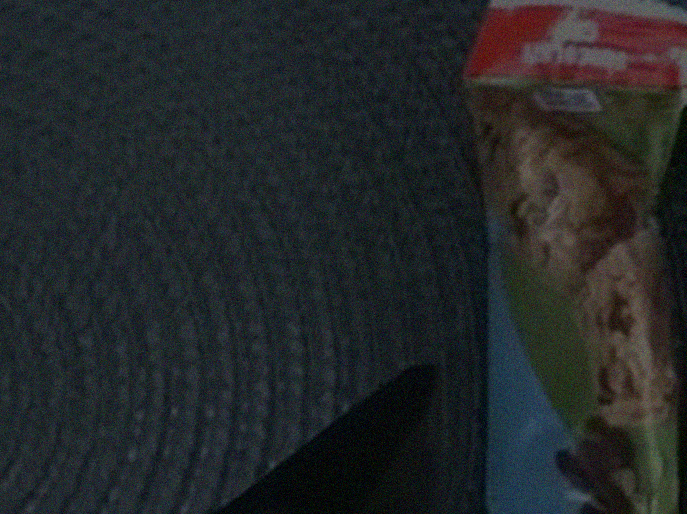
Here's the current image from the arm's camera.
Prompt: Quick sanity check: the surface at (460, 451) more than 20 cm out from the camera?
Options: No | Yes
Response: No

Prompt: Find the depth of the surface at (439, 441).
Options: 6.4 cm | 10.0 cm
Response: 10.0 cm

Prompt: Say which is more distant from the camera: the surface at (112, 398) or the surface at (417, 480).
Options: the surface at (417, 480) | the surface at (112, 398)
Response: the surface at (112, 398)

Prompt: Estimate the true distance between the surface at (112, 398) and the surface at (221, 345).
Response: 1.9 cm.

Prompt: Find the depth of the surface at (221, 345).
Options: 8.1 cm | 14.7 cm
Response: 14.7 cm

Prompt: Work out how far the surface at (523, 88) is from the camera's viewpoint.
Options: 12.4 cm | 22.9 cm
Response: 12.4 cm

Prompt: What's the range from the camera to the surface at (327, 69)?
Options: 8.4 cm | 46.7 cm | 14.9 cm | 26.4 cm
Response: 14.9 cm

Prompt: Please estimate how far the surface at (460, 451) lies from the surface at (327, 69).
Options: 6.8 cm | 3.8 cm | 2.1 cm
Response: 6.8 cm

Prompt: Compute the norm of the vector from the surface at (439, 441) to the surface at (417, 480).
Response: 1.3 cm.

